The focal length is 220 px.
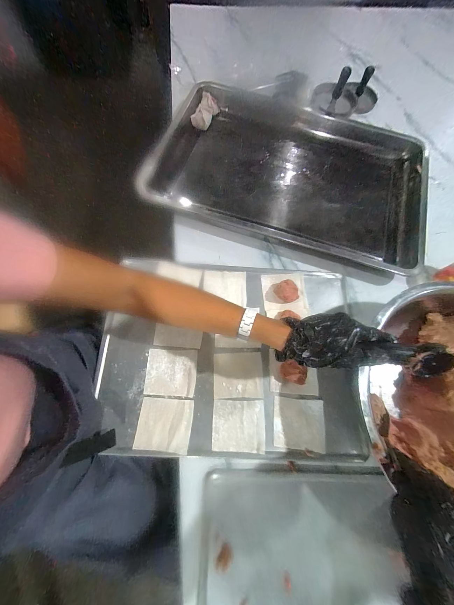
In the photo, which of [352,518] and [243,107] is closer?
[352,518]

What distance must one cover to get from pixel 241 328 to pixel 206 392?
0.551 feet

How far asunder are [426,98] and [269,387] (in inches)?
38.17

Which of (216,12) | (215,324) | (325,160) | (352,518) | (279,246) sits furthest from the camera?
(216,12)

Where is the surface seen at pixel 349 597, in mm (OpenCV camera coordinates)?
(166, 399, 301)

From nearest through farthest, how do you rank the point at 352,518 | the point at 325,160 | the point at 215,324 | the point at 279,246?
the point at 215,324 → the point at 352,518 → the point at 279,246 → the point at 325,160

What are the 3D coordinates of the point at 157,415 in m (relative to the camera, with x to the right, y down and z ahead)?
(-0.114, 0.184, 0.363)

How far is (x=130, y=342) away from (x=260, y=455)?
284mm

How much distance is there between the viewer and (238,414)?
0.370 m

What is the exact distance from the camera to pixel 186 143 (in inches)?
21.92

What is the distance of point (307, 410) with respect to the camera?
1.236 feet

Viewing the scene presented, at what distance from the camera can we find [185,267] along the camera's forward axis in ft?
1.478

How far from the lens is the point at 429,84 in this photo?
2.242 ft

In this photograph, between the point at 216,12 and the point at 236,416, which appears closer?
the point at 236,416

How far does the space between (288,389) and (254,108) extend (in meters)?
0.687

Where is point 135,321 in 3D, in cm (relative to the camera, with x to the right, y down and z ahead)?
(-16.7, 3.5, 40.7)

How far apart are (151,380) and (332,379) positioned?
31.5cm

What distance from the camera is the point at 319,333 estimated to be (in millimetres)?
268

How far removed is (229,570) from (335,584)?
149 mm

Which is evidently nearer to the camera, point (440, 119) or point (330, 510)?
point (330, 510)

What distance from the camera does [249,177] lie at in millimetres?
525

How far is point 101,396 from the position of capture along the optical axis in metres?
0.363

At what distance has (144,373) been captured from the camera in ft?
1.253
